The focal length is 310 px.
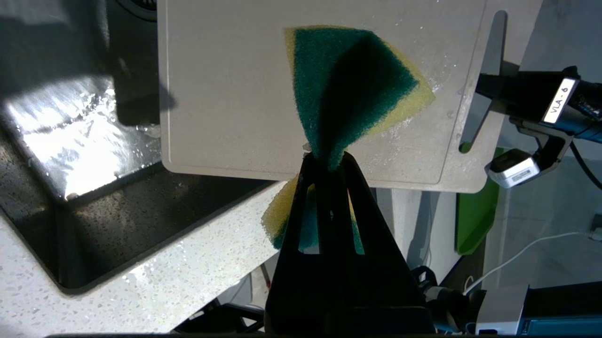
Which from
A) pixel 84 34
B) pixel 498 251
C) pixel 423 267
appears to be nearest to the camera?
pixel 84 34

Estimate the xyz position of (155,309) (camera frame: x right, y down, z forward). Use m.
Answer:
(-0.158, 0.148, 0.330)

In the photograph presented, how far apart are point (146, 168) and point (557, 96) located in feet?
1.735

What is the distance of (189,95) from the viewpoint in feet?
0.986

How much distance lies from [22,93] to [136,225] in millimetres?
223

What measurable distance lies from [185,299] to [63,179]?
9.67 inches

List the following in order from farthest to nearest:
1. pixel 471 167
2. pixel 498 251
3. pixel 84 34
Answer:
pixel 498 251
pixel 84 34
pixel 471 167

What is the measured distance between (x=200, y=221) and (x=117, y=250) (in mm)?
92

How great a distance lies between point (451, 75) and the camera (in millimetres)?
311

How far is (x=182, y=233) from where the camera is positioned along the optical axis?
34.0 cm

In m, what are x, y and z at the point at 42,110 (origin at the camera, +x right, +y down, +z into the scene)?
(-0.338, -0.082, 0.397)

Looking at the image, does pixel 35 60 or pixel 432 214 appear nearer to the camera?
pixel 35 60

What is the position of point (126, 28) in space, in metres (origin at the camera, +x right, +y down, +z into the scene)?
(-0.263, -0.219, 0.458)

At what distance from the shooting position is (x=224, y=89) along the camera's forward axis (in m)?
0.300

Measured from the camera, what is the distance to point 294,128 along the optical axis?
317 mm

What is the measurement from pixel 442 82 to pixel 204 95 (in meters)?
0.241

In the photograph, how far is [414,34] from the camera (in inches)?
11.52

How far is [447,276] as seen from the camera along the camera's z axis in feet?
2.923

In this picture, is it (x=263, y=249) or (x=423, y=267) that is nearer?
(x=263, y=249)

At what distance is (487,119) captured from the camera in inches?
12.90

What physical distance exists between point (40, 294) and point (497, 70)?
0.478m

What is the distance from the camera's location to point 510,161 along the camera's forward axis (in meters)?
0.337

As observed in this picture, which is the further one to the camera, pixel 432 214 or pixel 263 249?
pixel 432 214
